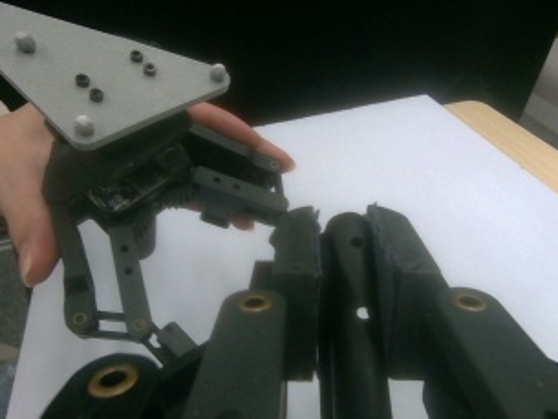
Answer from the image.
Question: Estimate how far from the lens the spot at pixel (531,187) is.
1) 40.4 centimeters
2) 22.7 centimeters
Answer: 1) 40.4 centimeters

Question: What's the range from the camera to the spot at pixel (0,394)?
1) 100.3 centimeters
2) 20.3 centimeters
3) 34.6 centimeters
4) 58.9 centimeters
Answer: 3) 34.6 centimeters

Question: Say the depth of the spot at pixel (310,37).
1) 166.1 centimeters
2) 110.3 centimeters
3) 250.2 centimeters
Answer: 2) 110.3 centimeters

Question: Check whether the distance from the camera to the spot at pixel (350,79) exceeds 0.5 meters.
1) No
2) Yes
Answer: 2) Yes

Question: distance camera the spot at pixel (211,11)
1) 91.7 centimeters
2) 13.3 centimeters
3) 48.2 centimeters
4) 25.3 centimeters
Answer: 1) 91.7 centimeters

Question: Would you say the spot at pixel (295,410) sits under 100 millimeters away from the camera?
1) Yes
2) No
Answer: 2) No

